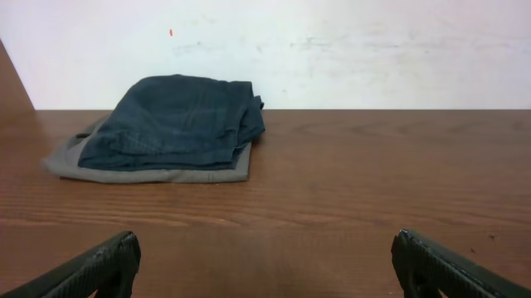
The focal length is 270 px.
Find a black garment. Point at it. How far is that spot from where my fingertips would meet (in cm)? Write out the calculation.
Where the fingertips would meet: at (264, 244), depth ~ 9.5 cm
Black garment: at (183, 123), depth ~ 45.0 cm
Ahead = object depth - fingertip depth = 45.0 - 9.5 = 35.5 cm
Right of the fingertips ~ -13.9 cm
Down from the fingertips ~ -7.7 cm
Total distance = sqrt(ahead**2 + right**2 + down**2) = sqrt(35.5**2 + (-13.9)**2 + (-7.7)**2) = 38.9 cm
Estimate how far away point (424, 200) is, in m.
0.357
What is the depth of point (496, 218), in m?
0.328
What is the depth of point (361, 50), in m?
0.546
